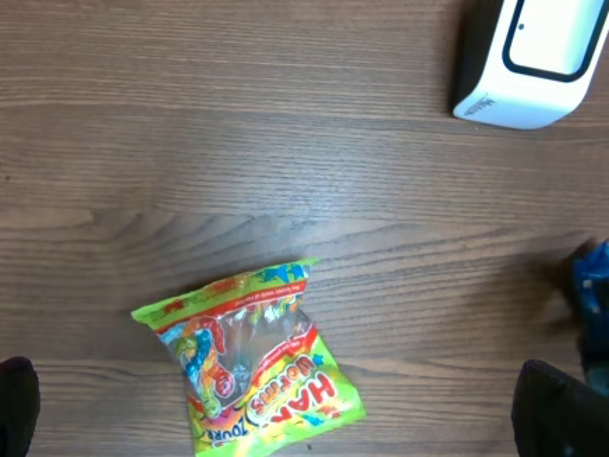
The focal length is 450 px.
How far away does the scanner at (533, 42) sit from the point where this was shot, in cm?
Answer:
around 35.7 centimetres
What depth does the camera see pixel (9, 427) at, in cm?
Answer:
around 7.8 centimetres
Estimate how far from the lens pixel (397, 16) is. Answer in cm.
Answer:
around 41.5 centimetres
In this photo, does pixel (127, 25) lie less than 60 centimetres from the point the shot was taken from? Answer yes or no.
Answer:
yes
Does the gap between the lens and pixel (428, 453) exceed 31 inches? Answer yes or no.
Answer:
no
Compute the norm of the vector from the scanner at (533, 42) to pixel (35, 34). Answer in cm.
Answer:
around 40.0 centimetres
